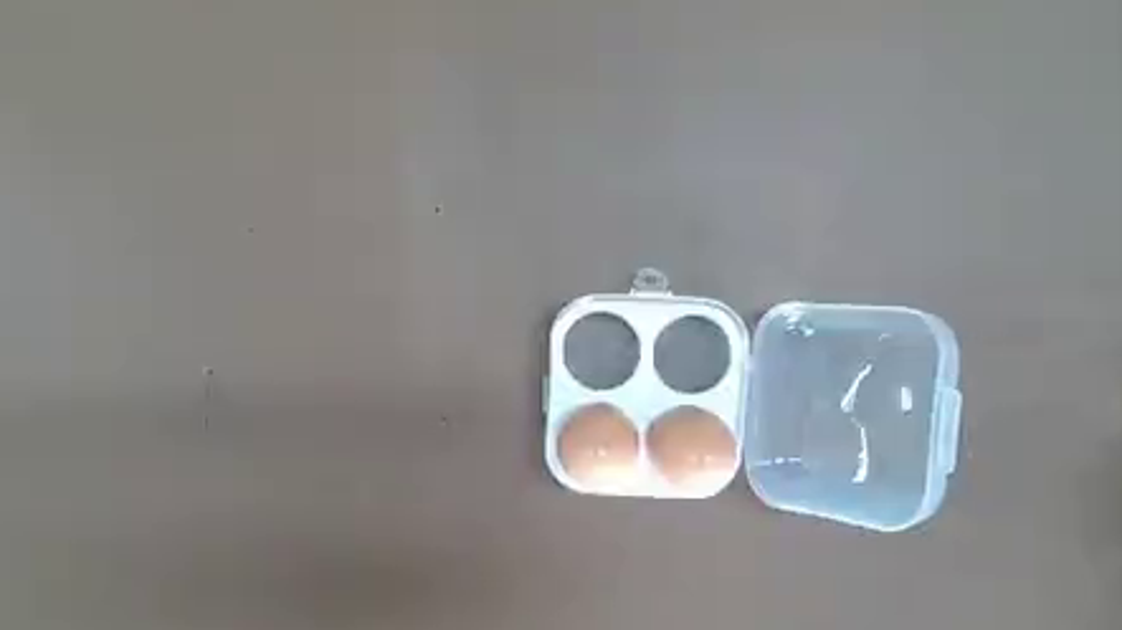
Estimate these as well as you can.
Edge to edge, the eggs located at 692,446 spans 0.04m.
Looking through the camera, the eggs located at 692,446 is about 0.51m away.
